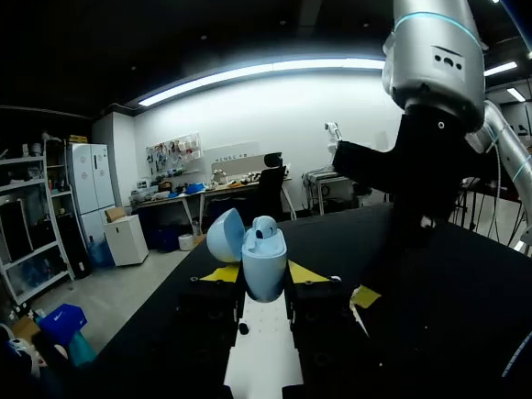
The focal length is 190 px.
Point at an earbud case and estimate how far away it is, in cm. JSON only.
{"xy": [263, 262], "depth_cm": 9.0}
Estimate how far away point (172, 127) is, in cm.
310.1
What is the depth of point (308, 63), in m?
2.44
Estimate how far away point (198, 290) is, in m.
0.07
